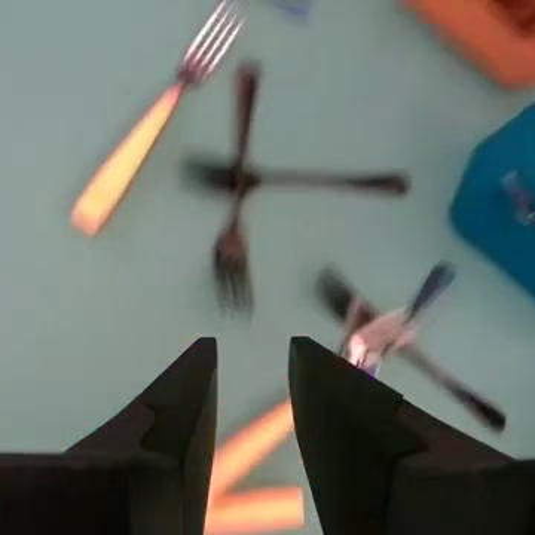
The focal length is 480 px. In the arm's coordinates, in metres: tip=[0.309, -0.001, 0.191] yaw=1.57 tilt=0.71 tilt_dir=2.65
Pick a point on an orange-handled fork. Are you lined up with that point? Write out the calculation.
Orange-handled fork: at (110, 180)
Going straight down, the gripper lands at: (102, 385)
Offset right in the image ≈ -0.004 m
Offset up in the image ≈ 0.125 m
Image right, in the arm's axes = (cos(yaw), sin(yaw)) = (cos(1.57), sin(1.57)) = (0.001, 1.000)
Image up, in the arm's axes = (-sin(yaw), cos(yaw)) = (-1.000, 0.001)
Move = offset right * image right + offset up * image up = -0.004 * (0.001, 1.000) + 0.125 * (-1.000, 0.001) = (-0.125, -0.004) m
Target = tip + move = (0.309, -0.001) + (-0.125, -0.004) = (0.184, -0.005) m
Distance to move = sqrt((-0.125)^2 + (-0.004)^2) = 0.125 m
Lined up (within 0.02 m)? 0.125 >= 0.02, so no
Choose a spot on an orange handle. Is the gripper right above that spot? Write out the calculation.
Orange handle: at (94, 207)
Going straight down, the gripper lands at: (102, 385)
Offset right in the image ≈ -0.013 m
Offset up in the image ≈ 0.105 m
Image right, in the arm's axes = (cos(yaw), sin(yaw)) = (cos(1.57), sin(1.57)) = (0.001, 1.000)
Image up, in the arm's axes = (-sin(yaw), cos(yaw)) = (-1.000, 0.001)
Move = offset right * image right + offset up * image up = -0.013 * (0.001, 1.000) + 0.105 * (-1.000, 0.001) = (-0.105, -0.013) m
Target = tip + move = (0.309, -0.001) + (-0.105, -0.013) = (0.204, -0.014) m
Distance to move = sqrt((-0.105)^2 + (-0.013)^2) = 0.106 m
Lined up (within 0.02 m)? 0.106 >= 0.02, so no
